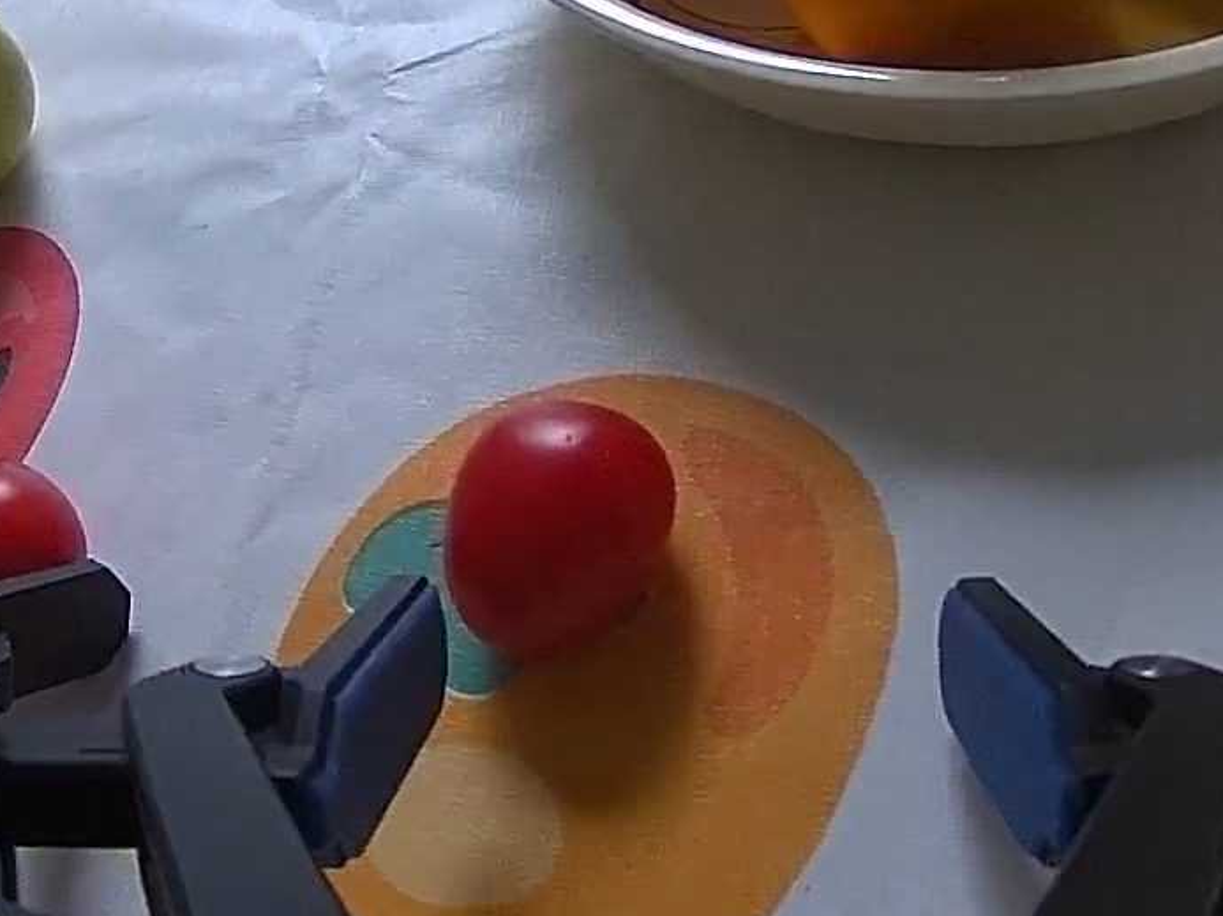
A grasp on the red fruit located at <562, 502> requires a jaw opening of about 30 millimetres.
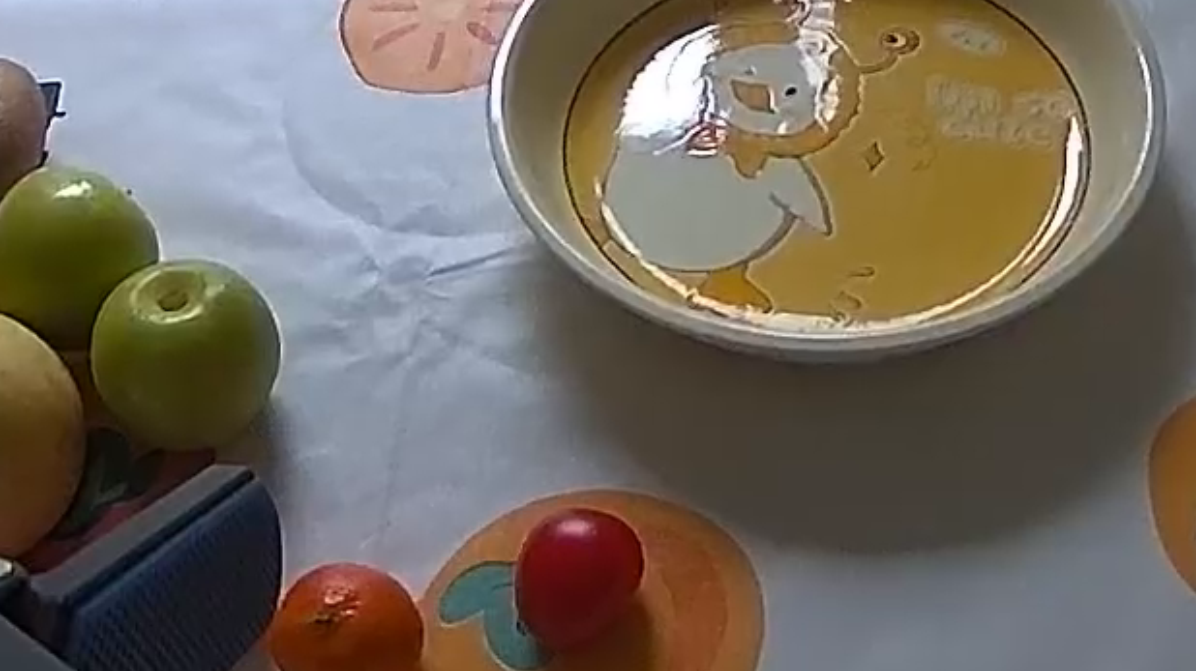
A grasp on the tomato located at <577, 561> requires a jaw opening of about 30 millimetres.
